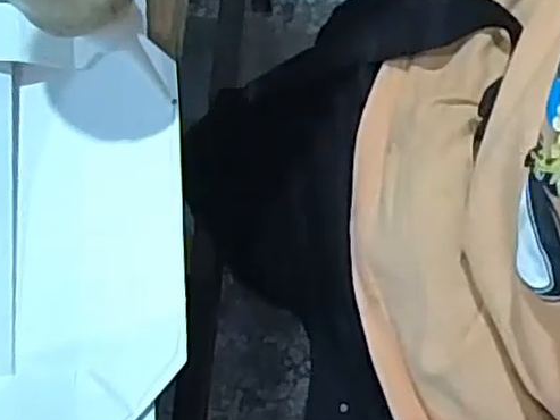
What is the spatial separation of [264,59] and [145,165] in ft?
2.765

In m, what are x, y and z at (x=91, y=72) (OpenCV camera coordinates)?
(-0.101, -0.074, 0.414)

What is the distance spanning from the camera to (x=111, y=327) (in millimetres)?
384

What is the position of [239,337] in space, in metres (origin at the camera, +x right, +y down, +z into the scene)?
(-0.057, 0.179, 1.084)

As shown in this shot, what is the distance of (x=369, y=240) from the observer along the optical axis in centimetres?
36.9

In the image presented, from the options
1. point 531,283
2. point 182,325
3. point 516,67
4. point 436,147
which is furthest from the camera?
point 182,325

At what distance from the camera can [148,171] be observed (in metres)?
0.404

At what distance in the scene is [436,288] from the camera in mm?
329

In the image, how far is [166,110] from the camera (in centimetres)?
40.5

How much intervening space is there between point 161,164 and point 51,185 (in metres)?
0.058

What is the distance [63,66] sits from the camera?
410 mm

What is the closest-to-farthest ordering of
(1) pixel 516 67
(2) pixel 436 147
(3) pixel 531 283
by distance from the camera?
(3) pixel 531 283, (1) pixel 516 67, (2) pixel 436 147

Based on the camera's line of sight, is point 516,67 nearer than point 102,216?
Yes

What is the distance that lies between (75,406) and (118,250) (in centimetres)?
7.9

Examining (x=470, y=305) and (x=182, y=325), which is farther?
(x=182, y=325)

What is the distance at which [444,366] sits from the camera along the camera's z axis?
1.060ft

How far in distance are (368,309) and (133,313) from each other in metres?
0.117

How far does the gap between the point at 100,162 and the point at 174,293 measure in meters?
0.080

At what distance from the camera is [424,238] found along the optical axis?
1.103 ft

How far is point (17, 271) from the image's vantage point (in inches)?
15.35

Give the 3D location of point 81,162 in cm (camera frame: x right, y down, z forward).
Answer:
(-10.4, -2.5, 40.4)

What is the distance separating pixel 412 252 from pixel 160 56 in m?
0.172

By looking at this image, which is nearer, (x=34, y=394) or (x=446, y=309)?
(x=446, y=309)
